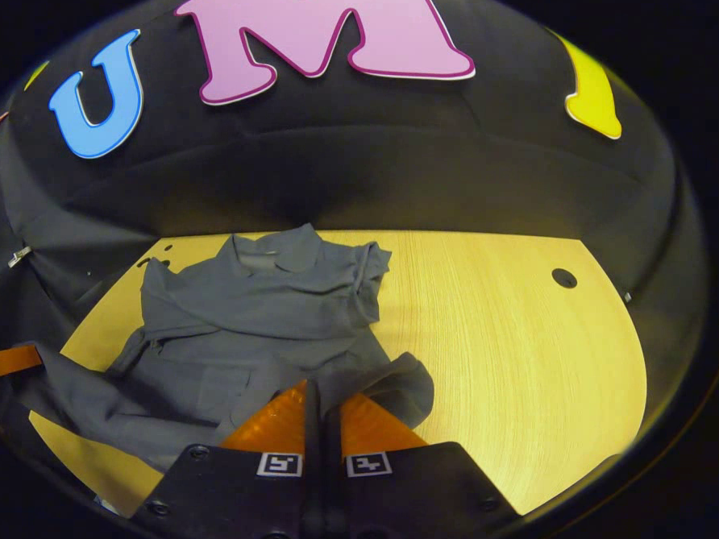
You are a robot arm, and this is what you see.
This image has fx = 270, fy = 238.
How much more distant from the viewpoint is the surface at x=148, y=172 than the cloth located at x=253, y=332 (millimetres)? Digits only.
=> 58
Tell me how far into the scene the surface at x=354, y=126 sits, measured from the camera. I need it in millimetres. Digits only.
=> 312
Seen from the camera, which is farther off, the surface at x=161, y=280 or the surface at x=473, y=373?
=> surface at x=161, y=280
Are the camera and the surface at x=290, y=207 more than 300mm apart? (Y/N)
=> Y
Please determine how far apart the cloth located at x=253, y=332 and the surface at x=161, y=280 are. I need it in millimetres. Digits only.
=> 204
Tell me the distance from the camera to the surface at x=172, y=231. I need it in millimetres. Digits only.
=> 538
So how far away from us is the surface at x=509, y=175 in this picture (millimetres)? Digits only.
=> 355
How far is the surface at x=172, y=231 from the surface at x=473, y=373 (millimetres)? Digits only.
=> 723
